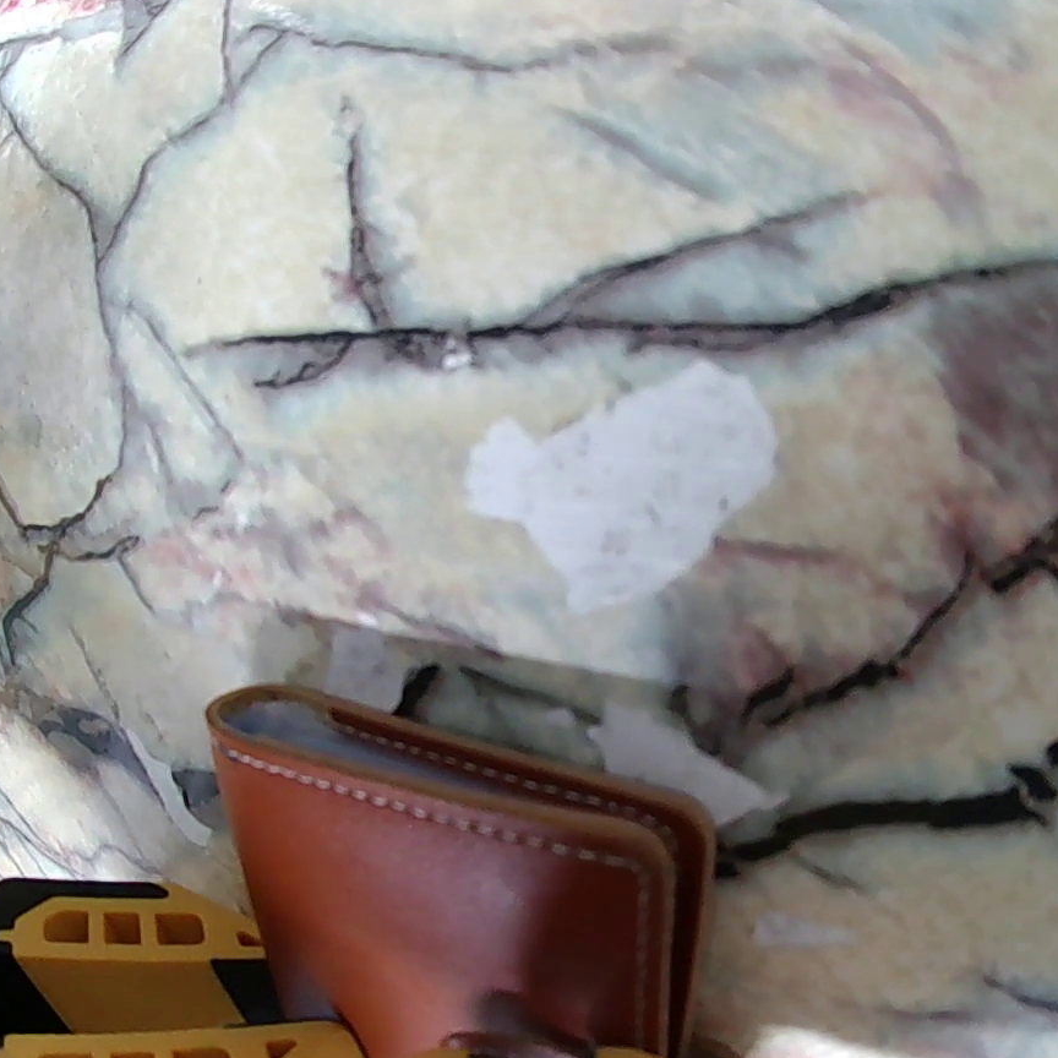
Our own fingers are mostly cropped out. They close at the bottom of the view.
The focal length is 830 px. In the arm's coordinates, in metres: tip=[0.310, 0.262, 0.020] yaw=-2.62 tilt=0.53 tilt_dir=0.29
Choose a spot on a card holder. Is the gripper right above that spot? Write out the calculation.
Card holder: pixel (436, 884)
Going straight down, the gripper lands at: (564, 1002)
Offset right in the image: about -0.018 m
Offset up in the image: about 0.011 m
Image right, in the arm's axes = (cos(yaw), sin(yaw)) = (cos(-2.62), sin(-2.62)) = (-0.867, -0.498)
Image up, in the arm's axes = (-sin(yaw), cos(yaw)) = (0.498, -0.867)
Move = offset right * image right + offset up * image up = -0.018 * (-0.867, -0.498) + 0.011 * (0.498, -0.867) = (0.021, -0.001) m
Target = tip + move = (0.310, 0.262) + (0.021, -0.001) = (0.331, 0.261) m
Length of the move = sqrt(0.021^2 + (-0.001)^2) = 0.021 m
Lined up (within 0.02 m)? 0.021 >= 0.02, so no
